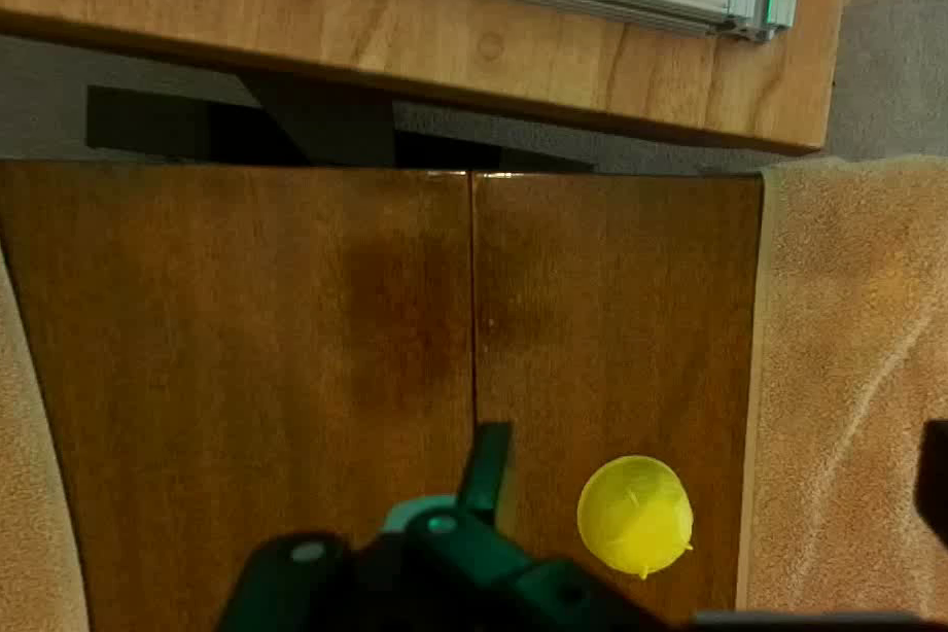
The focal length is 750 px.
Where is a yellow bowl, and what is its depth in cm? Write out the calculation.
Location: (635, 516)
Edge pixels: (607, 464), (662, 569)
Span in pixels = √((662 - 607)² + (569 - 464)²) = 119 px
True span ≈ 5.9 cm
Depth = focal length · true span / span in pixels = 750 · 5.9 / 119 = 37.2 cm
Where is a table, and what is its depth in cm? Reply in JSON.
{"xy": [223, 332], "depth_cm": 35.3}
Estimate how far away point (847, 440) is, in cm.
40.6
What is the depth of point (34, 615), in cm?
34.5
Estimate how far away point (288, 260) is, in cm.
35.5
